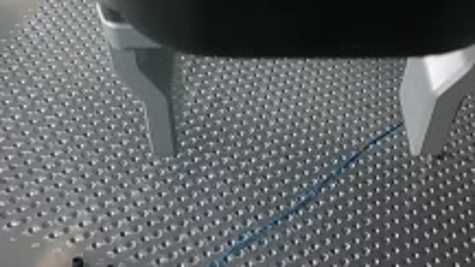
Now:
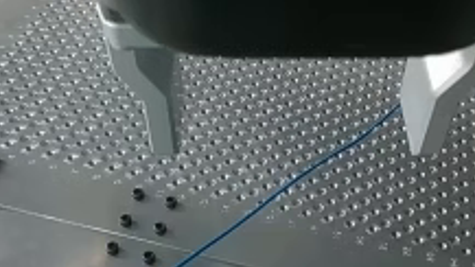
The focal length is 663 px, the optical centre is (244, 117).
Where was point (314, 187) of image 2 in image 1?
[252, 254]
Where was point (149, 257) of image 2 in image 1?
out of view
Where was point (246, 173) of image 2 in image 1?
[186, 239]
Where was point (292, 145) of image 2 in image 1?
[232, 211]
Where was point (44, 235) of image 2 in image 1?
out of view
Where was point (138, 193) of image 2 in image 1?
[78, 262]
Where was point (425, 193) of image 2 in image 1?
[360, 260]
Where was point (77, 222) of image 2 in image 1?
out of view
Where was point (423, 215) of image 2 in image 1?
out of view
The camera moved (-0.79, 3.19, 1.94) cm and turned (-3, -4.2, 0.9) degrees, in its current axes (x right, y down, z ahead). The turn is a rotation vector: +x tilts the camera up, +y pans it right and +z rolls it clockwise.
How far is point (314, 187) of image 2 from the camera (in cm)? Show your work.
Match in image 1: (252, 254)
Lens distortion: small
With the camera's turn undone = (252, 254) rotated by (3, 4.2, -0.9) degrees = (302, 218)
Shift in y = 218 - 187 = 31 px
Pixels from centre = 218 - 117 = 101 px
Depth = (focal length · move down - pixels from centre · move ahead) / shift = (663 · 3.19 - 101 · 1.94) / 31 = (2114.97 - 195.94) / 31 = 1919.03 / 31 = 61.9 cm
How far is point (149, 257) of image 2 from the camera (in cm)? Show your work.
Match in image 1: out of view, so can't triangulate
Depth ≈ 54.1 cm
